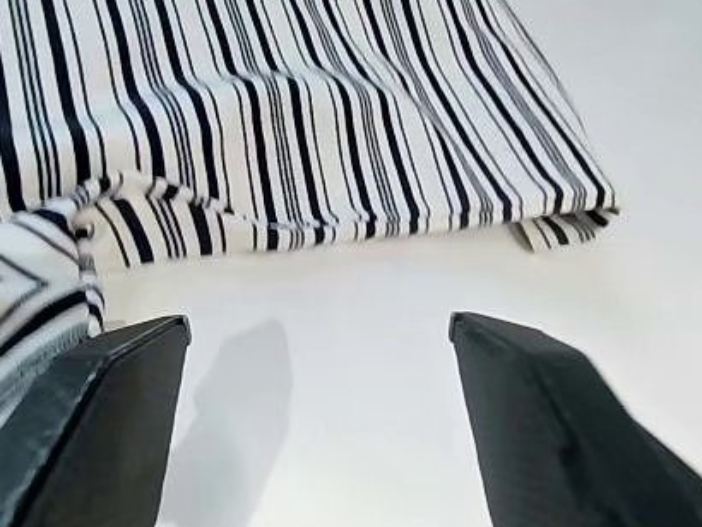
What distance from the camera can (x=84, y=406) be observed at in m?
0.062

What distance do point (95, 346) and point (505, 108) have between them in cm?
22.7

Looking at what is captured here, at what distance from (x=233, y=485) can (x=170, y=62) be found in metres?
0.143

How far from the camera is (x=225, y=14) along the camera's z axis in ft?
0.680

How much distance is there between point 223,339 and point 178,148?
6.4 centimetres

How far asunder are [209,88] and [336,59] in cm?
6.3

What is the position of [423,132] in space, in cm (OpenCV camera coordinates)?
(3.0, -5.5, 22.4)

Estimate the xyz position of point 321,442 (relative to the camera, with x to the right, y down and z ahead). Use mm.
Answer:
(-9, 53, 152)

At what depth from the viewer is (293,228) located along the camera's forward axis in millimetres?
178

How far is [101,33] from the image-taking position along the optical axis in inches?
7.06

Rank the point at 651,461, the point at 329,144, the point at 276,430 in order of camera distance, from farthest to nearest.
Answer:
1. the point at 329,144
2. the point at 276,430
3. the point at 651,461

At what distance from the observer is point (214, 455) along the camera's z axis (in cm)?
13.7

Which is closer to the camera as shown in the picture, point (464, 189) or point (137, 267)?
point (137, 267)

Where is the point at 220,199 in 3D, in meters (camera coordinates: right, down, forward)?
(-0.043, -0.021, 0.171)

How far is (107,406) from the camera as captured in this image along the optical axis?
6.6cm

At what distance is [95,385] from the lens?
6.5 cm

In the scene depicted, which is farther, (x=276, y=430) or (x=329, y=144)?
(x=329, y=144)

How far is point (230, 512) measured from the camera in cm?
13.2

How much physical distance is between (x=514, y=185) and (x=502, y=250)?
3.2cm

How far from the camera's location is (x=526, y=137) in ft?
0.818

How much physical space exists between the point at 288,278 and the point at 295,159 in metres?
0.046

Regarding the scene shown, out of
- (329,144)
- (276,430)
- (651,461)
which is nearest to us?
(651,461)

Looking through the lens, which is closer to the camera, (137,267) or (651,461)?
(651,461)
